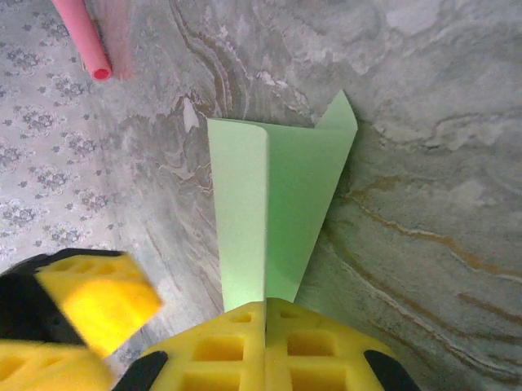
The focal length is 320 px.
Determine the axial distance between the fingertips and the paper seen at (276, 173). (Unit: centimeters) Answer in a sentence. The axial distance from the jaws to the paper seen at (276, 173) is 1.8cm.
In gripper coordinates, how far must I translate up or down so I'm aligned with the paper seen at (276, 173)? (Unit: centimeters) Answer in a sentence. The up/down offset of the paper seen at (276, 173) from the tool axis, in the gripper's frame, is 3.8cm up.
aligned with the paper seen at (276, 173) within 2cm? No.
